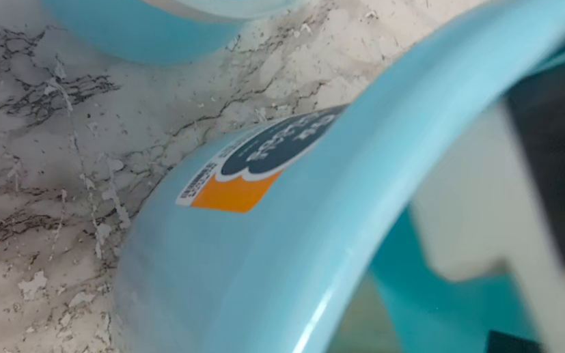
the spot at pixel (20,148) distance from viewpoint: 249 mm
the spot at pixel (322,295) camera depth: 60 mm
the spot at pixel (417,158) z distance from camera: 66 mm
